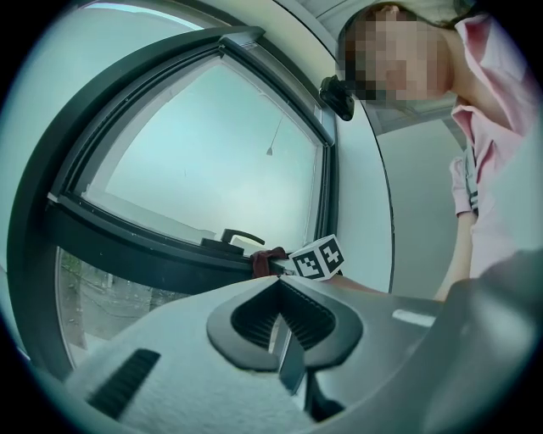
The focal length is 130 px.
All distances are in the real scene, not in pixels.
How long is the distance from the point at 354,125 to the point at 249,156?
0.807 meters

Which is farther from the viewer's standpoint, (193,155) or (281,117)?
(281,117)

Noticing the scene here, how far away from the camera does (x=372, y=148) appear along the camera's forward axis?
56.9cm

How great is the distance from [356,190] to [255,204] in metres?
0.510

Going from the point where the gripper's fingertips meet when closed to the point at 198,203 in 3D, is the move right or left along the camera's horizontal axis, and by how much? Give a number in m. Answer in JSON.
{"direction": "left", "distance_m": 0.210}

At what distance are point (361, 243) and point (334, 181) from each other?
34.7 cm

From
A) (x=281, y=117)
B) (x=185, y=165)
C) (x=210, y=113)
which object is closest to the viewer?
(x=185, y=165)

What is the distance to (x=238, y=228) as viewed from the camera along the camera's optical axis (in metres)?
0.383

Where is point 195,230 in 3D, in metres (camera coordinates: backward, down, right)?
(-0.300, 0.041, -0.205)

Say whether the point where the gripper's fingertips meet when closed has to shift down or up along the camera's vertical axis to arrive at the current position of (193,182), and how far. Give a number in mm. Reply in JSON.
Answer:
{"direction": "up", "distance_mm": 139}

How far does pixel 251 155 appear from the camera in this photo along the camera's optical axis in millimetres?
439

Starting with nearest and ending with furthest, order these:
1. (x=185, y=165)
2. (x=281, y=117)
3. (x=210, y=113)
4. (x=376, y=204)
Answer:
(x=185, y=165) → (x=210, y=113) → (x=376, y=204) → (x=281, y=117)

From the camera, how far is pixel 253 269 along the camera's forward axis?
0.319m

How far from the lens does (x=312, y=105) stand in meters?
0.930

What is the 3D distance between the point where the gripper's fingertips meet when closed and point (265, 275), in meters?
0.224

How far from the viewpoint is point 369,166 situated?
1.845ft

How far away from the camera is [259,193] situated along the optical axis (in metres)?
0.447

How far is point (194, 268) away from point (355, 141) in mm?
992

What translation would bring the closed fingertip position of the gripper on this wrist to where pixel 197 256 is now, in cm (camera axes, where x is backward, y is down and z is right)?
(-12.8, 3.5, -17.0)

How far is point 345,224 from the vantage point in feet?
1.867

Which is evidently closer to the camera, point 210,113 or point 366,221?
point 210,113

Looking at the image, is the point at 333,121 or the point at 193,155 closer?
the point at 193,155

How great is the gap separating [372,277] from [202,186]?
67.6cm

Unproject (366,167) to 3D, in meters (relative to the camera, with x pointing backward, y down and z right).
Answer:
(-0.571, -0.249, 0.486)

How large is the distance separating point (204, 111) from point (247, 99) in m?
0.229

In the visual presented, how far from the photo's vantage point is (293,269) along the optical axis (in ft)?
0.793

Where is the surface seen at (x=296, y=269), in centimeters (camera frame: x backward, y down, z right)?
(-23.7, 10.7, 4.2)
